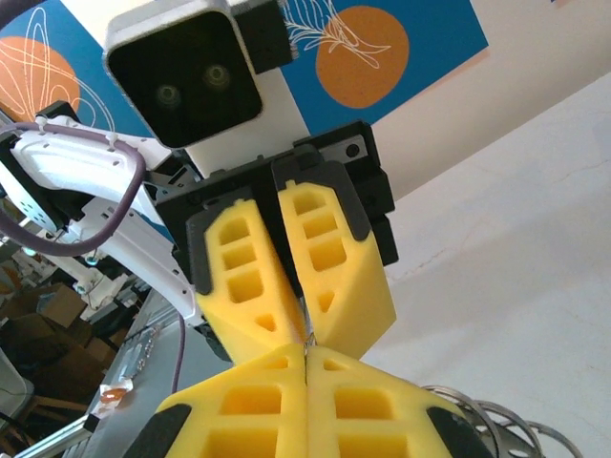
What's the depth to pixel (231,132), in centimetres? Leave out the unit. 16
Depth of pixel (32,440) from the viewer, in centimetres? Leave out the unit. 222
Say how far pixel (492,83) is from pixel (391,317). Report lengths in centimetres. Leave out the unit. 69
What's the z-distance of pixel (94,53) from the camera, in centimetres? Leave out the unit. 64
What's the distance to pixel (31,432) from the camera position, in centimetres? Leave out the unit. 227
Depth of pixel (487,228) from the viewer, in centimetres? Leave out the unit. 51
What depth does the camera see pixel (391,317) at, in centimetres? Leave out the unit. 12
